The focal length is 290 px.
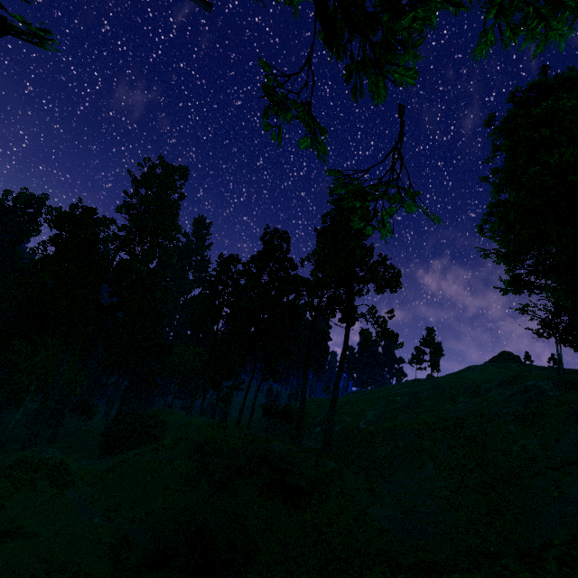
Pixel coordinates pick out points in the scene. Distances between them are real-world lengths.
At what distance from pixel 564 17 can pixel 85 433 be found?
78504 millimetres

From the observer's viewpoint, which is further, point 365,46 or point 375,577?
point 375,577

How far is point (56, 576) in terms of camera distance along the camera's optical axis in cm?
1344

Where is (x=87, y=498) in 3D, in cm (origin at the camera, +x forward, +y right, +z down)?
(2467, -1723, 1785)

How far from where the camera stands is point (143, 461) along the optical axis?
29766 mm

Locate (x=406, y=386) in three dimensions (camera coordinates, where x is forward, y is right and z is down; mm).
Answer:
(52562, 21436, 17658)

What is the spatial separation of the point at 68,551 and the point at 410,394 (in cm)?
4328

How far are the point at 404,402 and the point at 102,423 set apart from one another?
222ft

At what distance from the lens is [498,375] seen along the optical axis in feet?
144

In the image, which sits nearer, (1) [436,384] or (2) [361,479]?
(2) [361,479]

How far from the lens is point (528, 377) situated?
3869cm

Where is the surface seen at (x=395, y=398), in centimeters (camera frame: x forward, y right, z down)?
(4603, 1690, 1748)

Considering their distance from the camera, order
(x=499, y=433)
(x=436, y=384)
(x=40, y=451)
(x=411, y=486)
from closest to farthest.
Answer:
1. (x=411, y=486)
2. (x=499, y=433)
3. (x=40, y=451)
4. (x=436, y=384)

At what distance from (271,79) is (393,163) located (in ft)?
5.41

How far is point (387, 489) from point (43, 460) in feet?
103

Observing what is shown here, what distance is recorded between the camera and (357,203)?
9.59 feet

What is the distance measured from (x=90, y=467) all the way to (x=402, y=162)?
1666 inches

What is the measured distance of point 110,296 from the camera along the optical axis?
5556 centimetres

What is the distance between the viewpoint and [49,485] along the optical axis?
23.9m

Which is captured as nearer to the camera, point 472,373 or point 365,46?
point 365,46

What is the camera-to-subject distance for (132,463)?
29.7 m

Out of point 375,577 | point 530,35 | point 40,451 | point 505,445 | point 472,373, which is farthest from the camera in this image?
point 472,373

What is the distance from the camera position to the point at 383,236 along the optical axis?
260 cm
